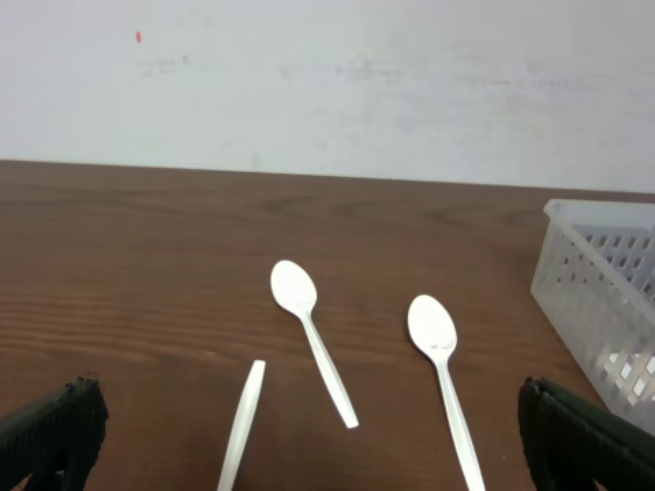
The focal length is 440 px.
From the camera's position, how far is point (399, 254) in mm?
466

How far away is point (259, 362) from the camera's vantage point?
32.4 centimetres

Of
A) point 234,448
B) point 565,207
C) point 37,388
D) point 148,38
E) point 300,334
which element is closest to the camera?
point 234,448

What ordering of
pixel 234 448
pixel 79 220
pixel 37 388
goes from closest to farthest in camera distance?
1. pixel 234 448
2. pixel 37 388
3. pixel 79 220

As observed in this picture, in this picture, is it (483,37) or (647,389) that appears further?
(483,37)

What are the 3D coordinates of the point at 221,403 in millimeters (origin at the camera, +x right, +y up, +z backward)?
(-70, -105, -290)

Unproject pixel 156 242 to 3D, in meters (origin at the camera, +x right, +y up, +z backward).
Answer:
(-0.176, 0.003, -0.448)

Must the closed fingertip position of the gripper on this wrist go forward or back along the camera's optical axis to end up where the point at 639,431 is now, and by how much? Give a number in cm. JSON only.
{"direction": "back", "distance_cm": 2.5}

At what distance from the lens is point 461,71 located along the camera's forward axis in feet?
1.779

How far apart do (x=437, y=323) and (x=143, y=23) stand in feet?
1.504

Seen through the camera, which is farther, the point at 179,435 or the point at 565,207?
the point at 565,207

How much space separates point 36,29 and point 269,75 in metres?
0.275

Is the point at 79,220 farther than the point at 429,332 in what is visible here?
Yes

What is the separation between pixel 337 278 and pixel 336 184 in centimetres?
21.6

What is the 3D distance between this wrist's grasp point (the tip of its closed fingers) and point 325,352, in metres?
0.247

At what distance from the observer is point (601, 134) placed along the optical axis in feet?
1.949

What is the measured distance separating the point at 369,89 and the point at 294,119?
0.101 meters

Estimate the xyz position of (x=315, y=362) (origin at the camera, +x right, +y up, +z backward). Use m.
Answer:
(-0.009, -0.087, -0.330)

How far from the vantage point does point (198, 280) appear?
40.0 cm

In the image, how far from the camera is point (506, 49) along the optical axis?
531 millimetres

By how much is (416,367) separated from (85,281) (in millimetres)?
293

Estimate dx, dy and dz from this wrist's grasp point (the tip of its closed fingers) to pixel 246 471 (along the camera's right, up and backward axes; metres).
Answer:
(-0.042, -0.097, -0.158)

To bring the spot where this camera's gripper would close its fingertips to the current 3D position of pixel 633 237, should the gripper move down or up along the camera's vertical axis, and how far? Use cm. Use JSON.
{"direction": "up", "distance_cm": 4.1}

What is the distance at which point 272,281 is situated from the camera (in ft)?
1.297

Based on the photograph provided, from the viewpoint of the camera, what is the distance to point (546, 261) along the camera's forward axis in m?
0.387

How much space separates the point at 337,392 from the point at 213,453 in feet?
0.296

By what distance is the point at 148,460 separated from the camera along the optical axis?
0.252 m
